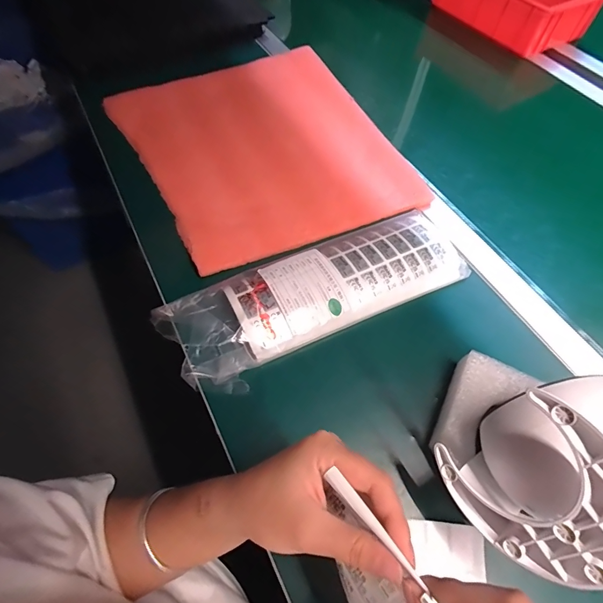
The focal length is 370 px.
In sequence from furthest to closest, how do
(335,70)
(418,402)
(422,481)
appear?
1. (335,70)
2. (418,402)
3. (422,481)

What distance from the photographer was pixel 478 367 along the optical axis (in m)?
0.344

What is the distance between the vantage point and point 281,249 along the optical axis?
454 millimetres

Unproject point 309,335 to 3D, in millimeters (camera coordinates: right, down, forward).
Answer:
(9, 36, 389)

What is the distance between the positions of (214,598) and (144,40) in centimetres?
100.4

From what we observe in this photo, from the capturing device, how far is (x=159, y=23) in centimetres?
85.6

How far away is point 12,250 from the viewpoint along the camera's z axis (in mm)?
1039

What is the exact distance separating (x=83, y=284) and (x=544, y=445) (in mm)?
1328

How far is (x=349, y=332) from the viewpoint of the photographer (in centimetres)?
39.7

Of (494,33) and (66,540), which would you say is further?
(494,33)

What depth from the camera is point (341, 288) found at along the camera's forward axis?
0.398 m

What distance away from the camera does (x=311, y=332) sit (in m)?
0.389

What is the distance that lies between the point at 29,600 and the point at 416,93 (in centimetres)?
125.0

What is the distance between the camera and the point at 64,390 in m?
1.413

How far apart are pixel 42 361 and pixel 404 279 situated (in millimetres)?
1394

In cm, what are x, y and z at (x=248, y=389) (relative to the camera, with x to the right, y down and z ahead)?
(-5.3, 8.8, 36.8)

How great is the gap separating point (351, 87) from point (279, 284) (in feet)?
3.832

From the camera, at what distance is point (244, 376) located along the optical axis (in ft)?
1.230

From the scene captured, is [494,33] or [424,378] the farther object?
[494,33]

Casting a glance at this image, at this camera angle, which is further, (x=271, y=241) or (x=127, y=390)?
(x=127, y=390)

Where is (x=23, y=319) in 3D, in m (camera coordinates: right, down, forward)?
(-0.894, 0.058, 1.186)

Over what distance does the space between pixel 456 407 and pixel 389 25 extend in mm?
1245

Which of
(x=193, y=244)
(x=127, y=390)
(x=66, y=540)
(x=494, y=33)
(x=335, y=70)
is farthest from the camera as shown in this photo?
(x=127, y=390)
